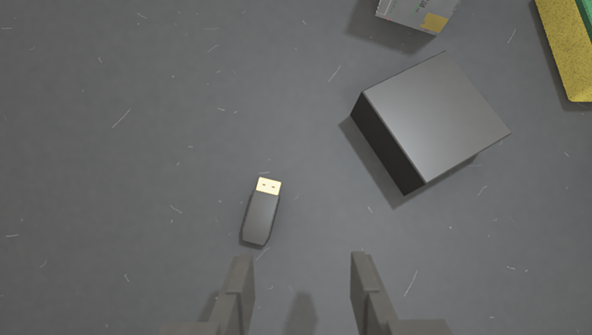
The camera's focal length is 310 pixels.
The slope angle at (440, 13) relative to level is 90 degrees.
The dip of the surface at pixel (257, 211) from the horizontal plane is 0 degrees.
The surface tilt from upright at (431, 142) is 90 degrees.
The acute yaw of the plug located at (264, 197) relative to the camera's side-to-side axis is 77 degrees.
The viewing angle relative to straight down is 18 degrees.
